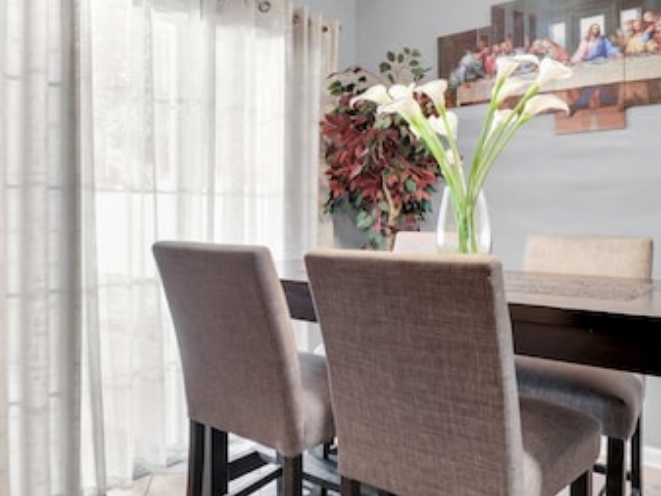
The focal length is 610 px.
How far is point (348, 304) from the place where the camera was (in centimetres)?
130

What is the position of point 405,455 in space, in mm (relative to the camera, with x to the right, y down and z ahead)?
(149, 436, 1345)

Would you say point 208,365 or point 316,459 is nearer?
point 208,365

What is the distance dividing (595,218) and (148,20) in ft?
7.19

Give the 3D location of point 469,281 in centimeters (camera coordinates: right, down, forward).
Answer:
(24, 6, 113)

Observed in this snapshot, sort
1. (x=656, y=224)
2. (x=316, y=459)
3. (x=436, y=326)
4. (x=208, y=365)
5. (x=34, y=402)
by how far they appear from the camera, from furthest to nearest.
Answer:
1. (x=656, y=224)
2. (x=316, y=459)
3. (x=34, y=402)
4. (x=208, y=365)
5. (x=436, y=326)

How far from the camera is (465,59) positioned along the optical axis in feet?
10.9

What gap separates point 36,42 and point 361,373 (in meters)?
1.54

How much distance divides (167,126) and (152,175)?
0.83ft

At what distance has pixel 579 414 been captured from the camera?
1.57 m

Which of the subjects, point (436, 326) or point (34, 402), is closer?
point (436, 326)

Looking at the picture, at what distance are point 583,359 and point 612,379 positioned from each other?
0.67 m

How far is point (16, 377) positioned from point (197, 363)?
75cm

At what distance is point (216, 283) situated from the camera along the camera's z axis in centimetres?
153

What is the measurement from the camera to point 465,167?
3468mm

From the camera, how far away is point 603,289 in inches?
68.5

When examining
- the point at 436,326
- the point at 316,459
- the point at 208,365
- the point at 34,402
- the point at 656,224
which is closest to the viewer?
the point at 436,326

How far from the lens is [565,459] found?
1.44 m

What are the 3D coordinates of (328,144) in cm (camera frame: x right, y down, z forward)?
(-2, -56, 329)

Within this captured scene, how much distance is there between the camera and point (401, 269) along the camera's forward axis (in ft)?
3.90

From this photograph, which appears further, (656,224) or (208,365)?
(656,224)

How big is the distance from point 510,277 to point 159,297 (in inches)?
52.6

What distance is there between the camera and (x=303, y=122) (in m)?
3.18
